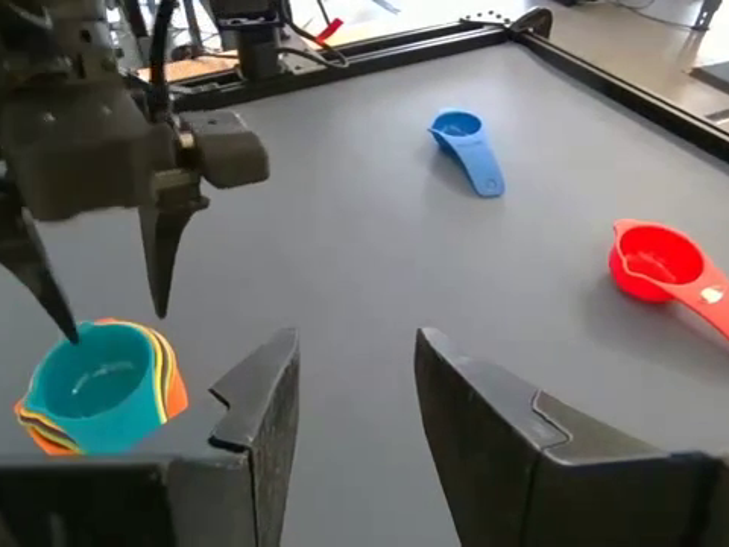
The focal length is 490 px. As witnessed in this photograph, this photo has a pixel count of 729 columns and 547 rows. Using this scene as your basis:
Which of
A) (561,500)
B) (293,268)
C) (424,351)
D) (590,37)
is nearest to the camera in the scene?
(561,500)

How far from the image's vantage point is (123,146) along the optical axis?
18.4 centimetres

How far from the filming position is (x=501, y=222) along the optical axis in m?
0.442

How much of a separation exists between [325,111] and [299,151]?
3.43 inches

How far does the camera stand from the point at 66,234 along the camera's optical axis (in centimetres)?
46.8

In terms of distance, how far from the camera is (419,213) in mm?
457

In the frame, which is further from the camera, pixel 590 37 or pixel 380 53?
pixel 590 37

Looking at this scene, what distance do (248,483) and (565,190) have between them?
1.521ft

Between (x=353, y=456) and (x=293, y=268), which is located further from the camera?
(x=293, y=268)

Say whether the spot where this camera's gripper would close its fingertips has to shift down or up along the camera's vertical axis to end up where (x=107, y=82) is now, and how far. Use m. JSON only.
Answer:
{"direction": "up", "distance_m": 0.099}

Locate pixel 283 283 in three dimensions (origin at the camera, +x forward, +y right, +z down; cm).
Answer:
(40.4, -6.7, 0.8)

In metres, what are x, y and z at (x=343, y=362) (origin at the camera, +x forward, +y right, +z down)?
(0.348, -0.015, 0.062)

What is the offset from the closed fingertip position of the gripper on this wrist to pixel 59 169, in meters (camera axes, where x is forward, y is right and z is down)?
(0.064, -0.114, -0.057)

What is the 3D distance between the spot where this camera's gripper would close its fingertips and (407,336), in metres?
0.256

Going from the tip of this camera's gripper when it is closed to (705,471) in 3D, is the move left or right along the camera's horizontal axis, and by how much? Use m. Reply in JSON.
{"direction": "right", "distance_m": 0.024}

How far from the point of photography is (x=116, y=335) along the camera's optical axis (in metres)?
0.286

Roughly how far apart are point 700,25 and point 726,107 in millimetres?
1009

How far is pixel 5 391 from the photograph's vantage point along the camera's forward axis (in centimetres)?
33.7

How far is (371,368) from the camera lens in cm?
34.5

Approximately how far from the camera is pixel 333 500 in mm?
283

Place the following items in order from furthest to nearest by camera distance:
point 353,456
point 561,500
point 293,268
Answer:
point 293,268 > point 353,456 > point 561,500

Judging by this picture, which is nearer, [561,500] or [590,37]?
[561,500]

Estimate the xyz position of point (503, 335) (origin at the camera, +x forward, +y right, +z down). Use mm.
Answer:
(360, 97, 44)

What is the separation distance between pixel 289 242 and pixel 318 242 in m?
0.026

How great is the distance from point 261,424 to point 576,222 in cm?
42.2

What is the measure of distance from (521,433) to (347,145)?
50.9 centimetres

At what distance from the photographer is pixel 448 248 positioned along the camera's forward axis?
0.424m
